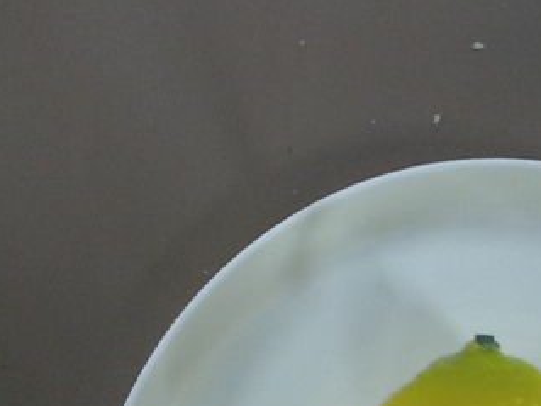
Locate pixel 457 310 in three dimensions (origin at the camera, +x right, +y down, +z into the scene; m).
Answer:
(0.048, 0.028, 0.200)

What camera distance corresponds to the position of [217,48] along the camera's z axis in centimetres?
21.7

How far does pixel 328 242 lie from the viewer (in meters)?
0.201

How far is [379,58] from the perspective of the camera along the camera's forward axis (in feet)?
0.697

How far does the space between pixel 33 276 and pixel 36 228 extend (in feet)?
0.041

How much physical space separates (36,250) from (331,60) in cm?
9.3

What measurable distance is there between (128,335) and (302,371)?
47 millimetres

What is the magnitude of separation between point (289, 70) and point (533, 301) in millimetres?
89

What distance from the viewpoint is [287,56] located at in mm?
215

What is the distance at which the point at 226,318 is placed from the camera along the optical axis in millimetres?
201

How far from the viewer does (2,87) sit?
0.727 ft

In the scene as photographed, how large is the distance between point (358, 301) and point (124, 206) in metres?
0.067

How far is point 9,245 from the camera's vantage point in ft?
0.716

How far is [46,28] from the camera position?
0.725 ft

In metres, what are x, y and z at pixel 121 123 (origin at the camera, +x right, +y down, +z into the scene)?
(-0.039, -0.021, 0.218)

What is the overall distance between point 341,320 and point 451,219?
0.038 metres

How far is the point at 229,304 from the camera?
0.201 meters

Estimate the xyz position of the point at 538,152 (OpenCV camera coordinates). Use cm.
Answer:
(7.2, -1.4, 20.7)
